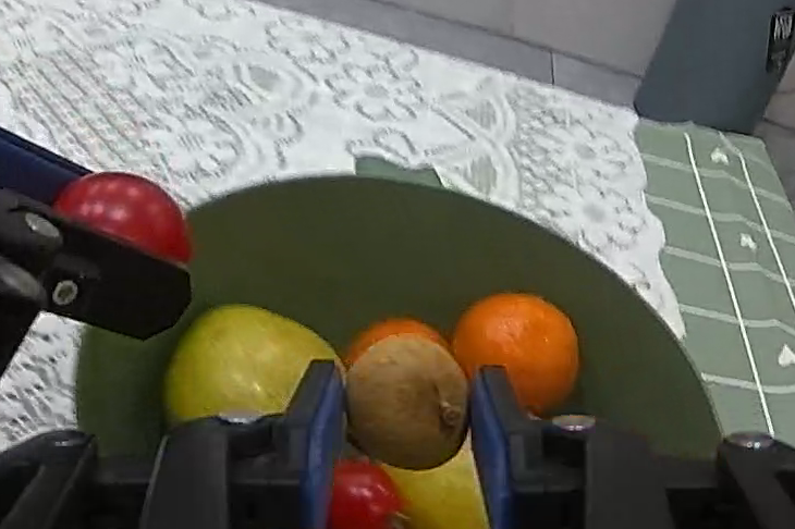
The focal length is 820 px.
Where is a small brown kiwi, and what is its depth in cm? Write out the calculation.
Position in the image: (406, 389)
Edges: (406, 335), (406, 468)
Span in pixels = 468 - 335 = 133 px
Real span ≈ 2.4 cm
Depth = focal length * real span / span in pixels = 820 * 2.4 / 133 = 14.8 cm
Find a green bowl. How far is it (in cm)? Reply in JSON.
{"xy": [340, 256], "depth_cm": 30.5}
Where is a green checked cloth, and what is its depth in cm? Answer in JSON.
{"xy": [762, 340], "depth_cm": 41.4}
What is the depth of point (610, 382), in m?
0.284
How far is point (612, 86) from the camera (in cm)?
161.4
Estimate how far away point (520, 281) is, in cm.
30.6
